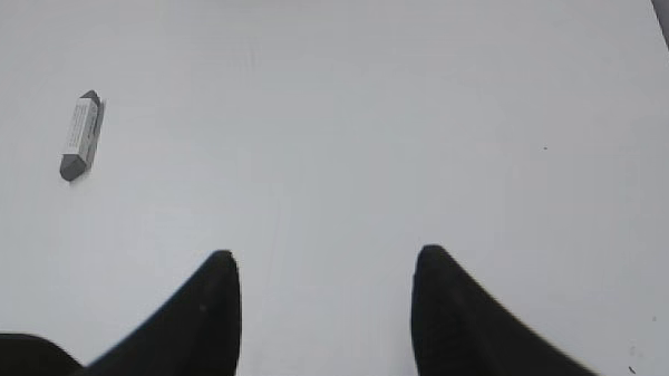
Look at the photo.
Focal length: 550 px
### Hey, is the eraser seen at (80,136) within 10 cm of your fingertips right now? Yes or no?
no

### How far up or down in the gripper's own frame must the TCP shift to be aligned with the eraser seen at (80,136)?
5.2 cm down

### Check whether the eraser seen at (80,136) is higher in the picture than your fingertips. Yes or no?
yes

